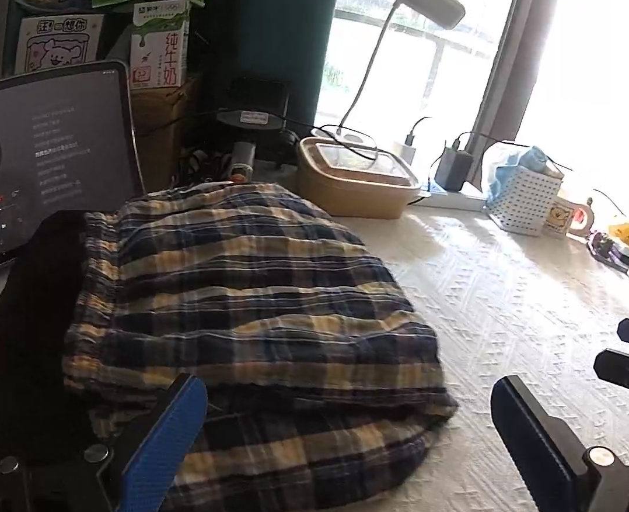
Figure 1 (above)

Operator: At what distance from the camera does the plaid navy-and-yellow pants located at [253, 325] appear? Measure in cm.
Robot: 19.3cm
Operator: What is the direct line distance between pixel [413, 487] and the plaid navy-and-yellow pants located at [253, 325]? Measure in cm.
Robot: 13.9cm
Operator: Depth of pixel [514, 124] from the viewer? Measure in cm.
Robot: 57.5cm
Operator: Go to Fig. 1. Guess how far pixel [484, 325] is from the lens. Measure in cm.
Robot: 32.7cm
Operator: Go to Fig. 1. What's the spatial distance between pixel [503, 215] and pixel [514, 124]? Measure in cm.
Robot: 20.3cm
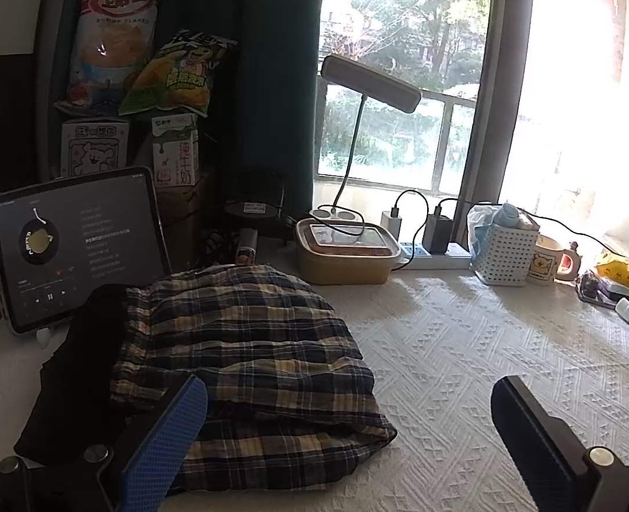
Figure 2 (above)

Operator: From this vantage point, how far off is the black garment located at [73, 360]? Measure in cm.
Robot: 26.7cm
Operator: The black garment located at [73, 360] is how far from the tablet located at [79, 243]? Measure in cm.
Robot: 18.1cm
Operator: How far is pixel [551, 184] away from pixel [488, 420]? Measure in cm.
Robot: 213.6cm
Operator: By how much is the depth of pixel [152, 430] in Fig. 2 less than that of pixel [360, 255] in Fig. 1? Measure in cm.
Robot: 20.2cm
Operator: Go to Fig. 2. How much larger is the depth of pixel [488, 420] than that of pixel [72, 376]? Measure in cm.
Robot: 6.1cm
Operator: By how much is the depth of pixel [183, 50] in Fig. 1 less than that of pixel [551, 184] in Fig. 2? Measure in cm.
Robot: 152.9cm
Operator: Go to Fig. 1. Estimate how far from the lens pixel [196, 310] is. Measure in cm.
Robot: 19.5cm
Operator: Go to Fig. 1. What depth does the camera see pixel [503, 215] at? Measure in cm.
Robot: 53.3cm
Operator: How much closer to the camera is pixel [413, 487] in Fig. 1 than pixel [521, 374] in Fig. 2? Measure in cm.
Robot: 20.2cm
